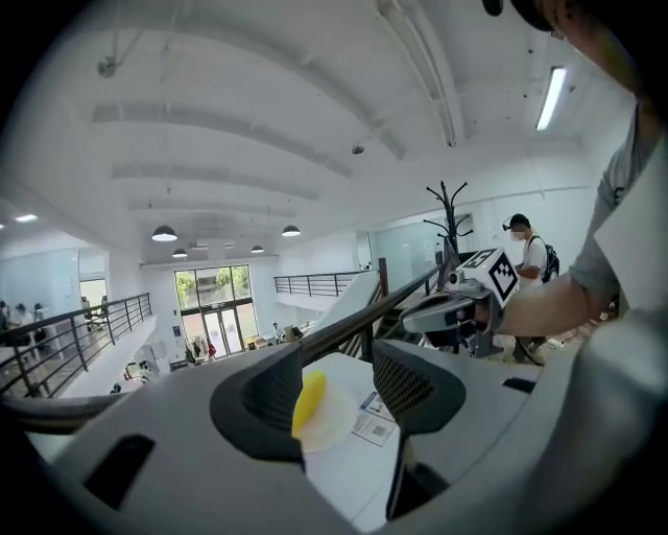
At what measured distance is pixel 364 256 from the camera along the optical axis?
17.663 feet

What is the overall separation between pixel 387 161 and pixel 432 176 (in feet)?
3.647

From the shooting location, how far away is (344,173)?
380.9 cm

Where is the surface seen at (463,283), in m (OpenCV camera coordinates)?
(0.201, 0.028, 0.208)

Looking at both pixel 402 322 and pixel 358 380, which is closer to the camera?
pixel 402 322

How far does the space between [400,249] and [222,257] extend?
20.988 ft

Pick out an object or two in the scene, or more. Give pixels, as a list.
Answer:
- plate (336, 426)

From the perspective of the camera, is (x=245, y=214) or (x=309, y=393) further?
(x=245, y=214)

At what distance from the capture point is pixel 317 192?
4786mm

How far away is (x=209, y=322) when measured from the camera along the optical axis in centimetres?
561.3

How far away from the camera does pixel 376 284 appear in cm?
366.2

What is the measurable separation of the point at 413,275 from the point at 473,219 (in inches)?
97.25

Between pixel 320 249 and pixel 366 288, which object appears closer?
pixel 366 288

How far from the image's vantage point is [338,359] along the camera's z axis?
14.20 inches

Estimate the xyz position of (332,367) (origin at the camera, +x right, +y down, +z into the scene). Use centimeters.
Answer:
(-0.8, 23.5, 32.8)

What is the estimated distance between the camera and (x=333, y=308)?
2.570m

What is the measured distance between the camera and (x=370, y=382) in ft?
0.849

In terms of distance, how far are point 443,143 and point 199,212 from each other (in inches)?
259.66
